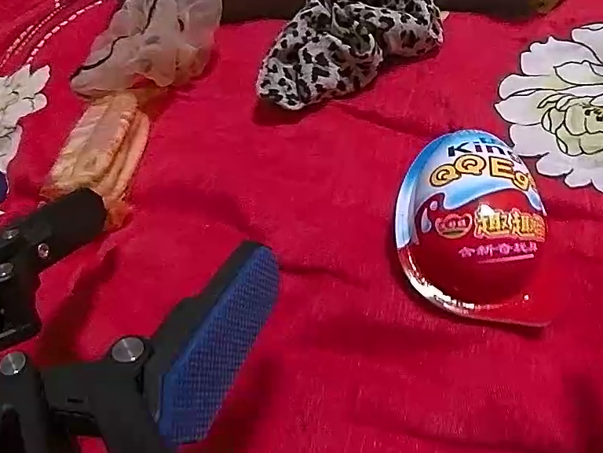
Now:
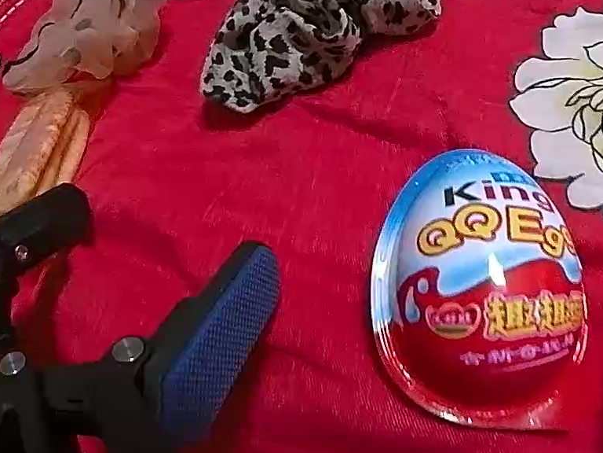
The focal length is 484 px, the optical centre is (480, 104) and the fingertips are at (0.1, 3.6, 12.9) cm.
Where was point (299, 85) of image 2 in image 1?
[336, 91]
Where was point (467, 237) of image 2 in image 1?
[463, 173]
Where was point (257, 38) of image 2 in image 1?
[305, 54]
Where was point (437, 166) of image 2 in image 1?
[441, 140]
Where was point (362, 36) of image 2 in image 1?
[383, 56]
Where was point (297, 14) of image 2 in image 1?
[336, 37]
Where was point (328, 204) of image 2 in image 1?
[359, 175]
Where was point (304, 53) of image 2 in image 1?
[340, 67]
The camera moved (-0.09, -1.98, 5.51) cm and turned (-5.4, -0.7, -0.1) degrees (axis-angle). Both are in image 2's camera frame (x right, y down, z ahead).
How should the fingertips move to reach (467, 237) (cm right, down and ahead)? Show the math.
In image 1: (463, 173)
Lens distortion: small
With the camera's turn undone = (463, 173) rotated by (5.4, 0.7, 0.1) degrees = (469, 127)
Shift in y = 127 - 237 = -110 px
Pixels from centre = 127 - 104 = 23 px
Depth = (focal length · move down - pixels from centre · move ahead) / shift = (484 · (-1.98) - 23 · 5.51) / (-110) = (-958.32 - 126.73) / (-110) = -1085.05 / (-110) = 9.9 cm
Right of the camera = (x - centre x) · depth / focal length = (467 - 480) · 9.9 / 484 = -0.3 cm
Down from the camera = (y - centre y) · depth / focal length = (237 - 104) · 9.9 / 484 = 2.7 cm
Offset = (right, down, depth) - fingertips = (-0.3, 2.7, 9.9) - (0.1, 3.6, 12.9) = (-0.4, -0.9, -3.0) cm
Would the fingertips close on that exact spot? maybe
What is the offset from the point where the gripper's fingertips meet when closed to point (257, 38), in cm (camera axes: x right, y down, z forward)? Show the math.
In image 1: (305, 54)
Lens distortion: too large to triangulate
Depth ≈ 15.0 cm
Right of the camera ≈ -7.5 cm
Down from the camera ≈ -2.2 cm
Offset = (right, down, depth) - fingertips = (-7.5, -2.2, 15.0) - (0.1, 3.6, 12.9) = (-7.6, -5.8, 2.1) cm
Would the fingertips close on that exact spot? no
